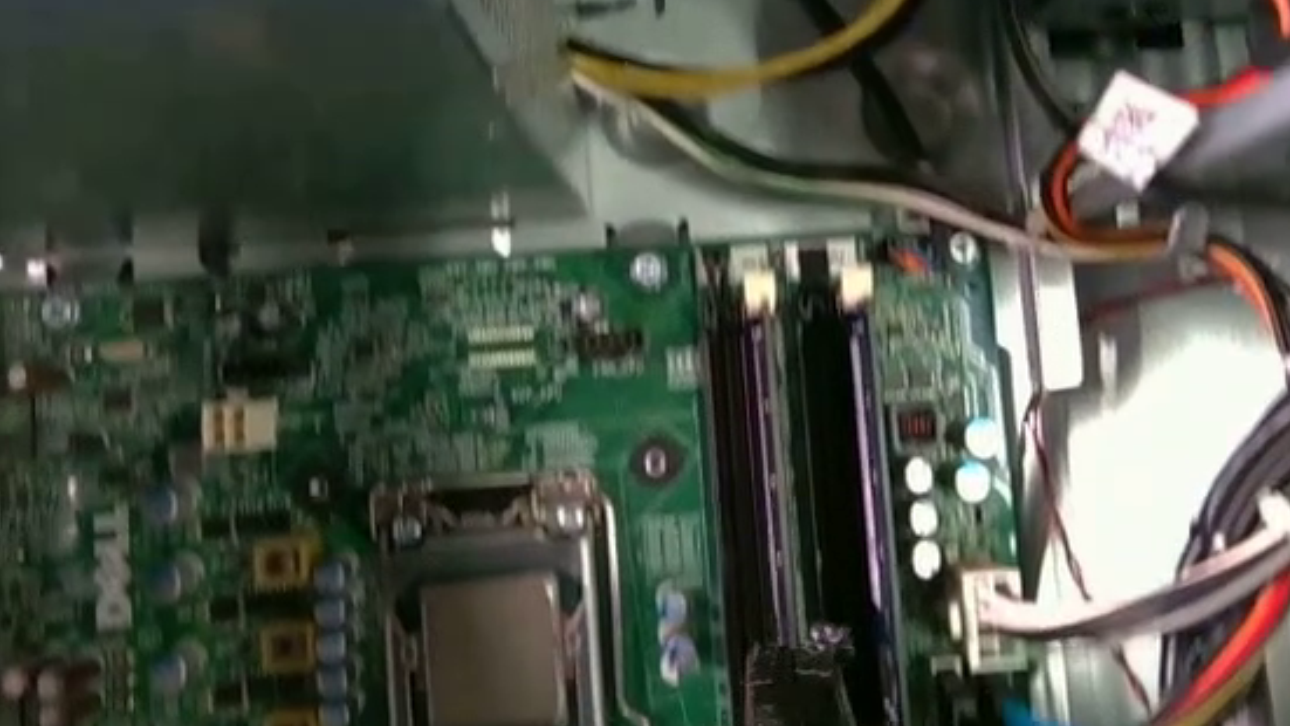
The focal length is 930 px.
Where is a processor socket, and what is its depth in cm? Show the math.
Location: (488, 649)
Endpoints: (423, 663), (563, 653)
Span in pixels = sqrt((563 - 423)**2 + (663 - 653)**2) = 140 px
Actual span ~ 3.0 cm
Distance from the camera = focal length * actual span / span in pixels = 930 * 3.0 / 140 = 19.9 cm
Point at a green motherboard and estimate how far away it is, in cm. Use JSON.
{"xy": [275, 427], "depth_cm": 20.7}
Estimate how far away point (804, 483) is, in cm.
20.3
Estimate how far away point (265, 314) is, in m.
0.209
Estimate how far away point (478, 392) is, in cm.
21.0
